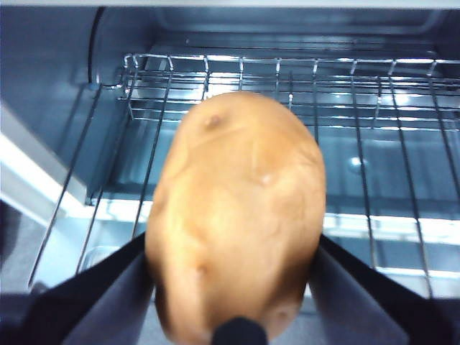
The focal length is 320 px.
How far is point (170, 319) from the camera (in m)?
0.089
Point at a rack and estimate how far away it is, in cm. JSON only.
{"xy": [374, 100], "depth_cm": 26.2}
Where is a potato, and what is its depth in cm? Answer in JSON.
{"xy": [237, 215], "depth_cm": 8.2}
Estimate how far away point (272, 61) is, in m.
0.279
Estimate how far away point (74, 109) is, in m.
0.186
